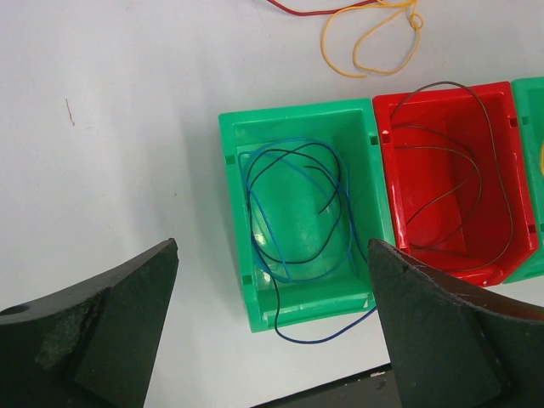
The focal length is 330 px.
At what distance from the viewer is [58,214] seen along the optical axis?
30.2 cm

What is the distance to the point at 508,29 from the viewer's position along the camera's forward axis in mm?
357

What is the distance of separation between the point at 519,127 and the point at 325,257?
0.198m

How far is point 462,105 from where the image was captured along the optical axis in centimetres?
28.1

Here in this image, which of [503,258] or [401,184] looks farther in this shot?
[401,184]

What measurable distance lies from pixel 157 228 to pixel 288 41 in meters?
0.224

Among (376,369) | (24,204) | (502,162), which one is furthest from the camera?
(376,369)

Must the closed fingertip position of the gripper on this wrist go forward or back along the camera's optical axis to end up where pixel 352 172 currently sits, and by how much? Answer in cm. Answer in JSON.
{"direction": "forward", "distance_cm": 14.3}

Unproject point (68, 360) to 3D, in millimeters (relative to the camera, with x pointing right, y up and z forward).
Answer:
(-45, -34, 72)

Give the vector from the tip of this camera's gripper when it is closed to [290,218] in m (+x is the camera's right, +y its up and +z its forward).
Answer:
(0.017, 0.006, 0.172)

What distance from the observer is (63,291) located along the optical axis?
9.1 centimetres

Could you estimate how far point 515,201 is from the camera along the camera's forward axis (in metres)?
0.273

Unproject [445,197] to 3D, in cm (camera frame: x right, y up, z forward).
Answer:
(17.5, 0.9, 33.9)

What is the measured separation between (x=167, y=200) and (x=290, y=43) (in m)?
0.197

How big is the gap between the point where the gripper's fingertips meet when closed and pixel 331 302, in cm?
15.7

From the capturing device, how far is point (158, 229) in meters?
0.311

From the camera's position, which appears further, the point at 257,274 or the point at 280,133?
the point at 257,274

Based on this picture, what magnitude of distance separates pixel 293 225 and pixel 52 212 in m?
0.224

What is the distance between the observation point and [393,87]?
341 millimetres

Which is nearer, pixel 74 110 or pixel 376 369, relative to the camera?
pixel 74 110

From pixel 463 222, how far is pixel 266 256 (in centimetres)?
20.1

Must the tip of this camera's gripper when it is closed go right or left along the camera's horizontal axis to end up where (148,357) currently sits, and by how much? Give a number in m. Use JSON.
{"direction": "left", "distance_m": 0.043}

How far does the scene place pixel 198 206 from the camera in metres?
0.316

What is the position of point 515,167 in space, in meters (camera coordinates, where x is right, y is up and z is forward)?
(0.197, 0.032, 0.269)

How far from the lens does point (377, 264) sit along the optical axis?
13.4 cm

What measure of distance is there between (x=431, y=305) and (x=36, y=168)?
342 mm

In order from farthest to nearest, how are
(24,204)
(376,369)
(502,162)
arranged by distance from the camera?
(376,369), (24,204), (502,162)
